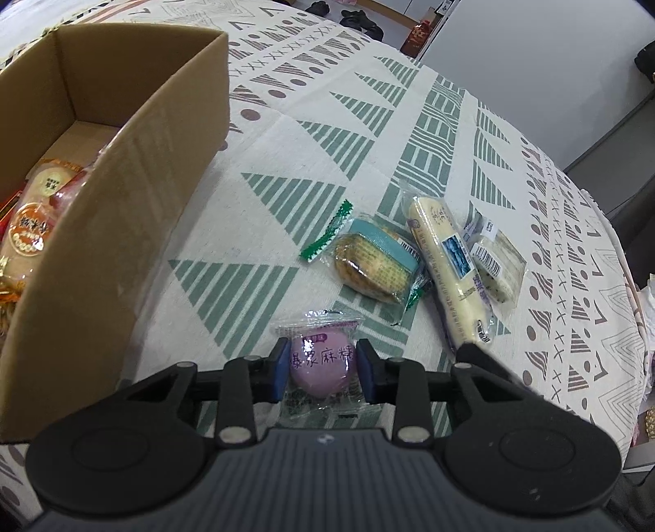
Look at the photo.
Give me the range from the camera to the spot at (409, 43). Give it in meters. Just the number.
1.288
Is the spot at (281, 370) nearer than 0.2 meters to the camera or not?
yes
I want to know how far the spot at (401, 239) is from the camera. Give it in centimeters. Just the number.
20.0
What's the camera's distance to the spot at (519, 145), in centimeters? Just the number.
38.9
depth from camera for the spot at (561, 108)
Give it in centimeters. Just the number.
92.4
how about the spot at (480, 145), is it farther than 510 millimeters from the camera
no
